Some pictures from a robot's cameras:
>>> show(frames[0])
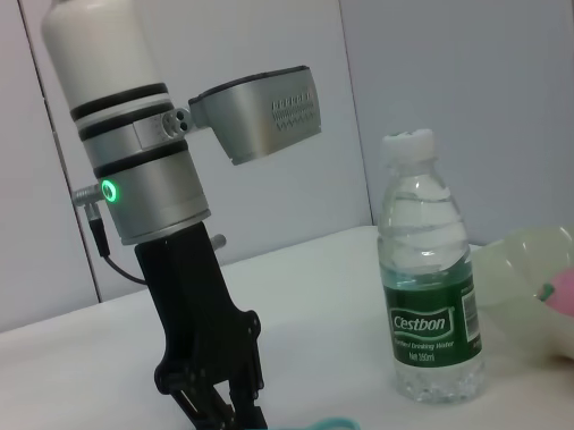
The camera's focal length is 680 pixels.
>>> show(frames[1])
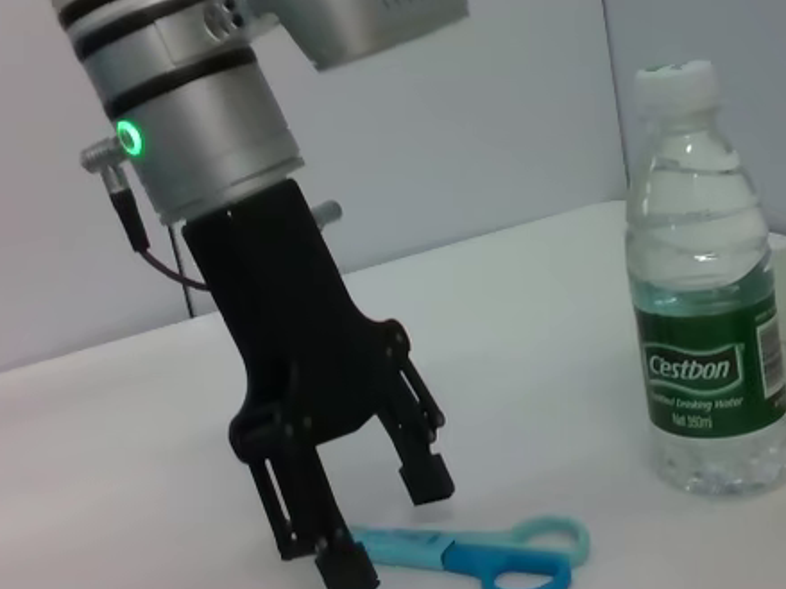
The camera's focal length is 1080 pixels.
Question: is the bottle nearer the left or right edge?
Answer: Right.

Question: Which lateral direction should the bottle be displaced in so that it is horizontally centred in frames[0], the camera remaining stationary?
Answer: Left.

